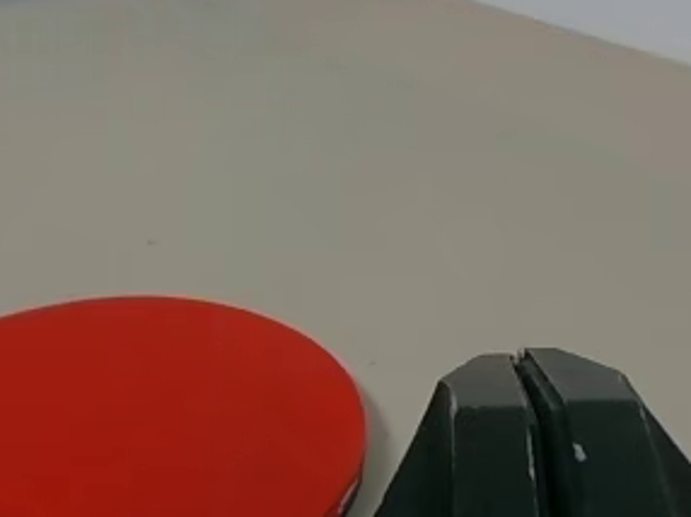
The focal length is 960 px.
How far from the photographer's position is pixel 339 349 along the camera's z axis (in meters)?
0.331

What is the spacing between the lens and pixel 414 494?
0.073 meters

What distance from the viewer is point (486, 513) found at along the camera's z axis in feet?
0.217

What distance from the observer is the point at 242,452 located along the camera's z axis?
262 millimetres

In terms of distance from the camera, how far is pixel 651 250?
15.82 inches

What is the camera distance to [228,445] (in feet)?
0.869

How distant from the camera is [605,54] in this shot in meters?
0.662

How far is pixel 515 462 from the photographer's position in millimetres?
70

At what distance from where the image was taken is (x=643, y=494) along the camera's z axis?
0.066 metres
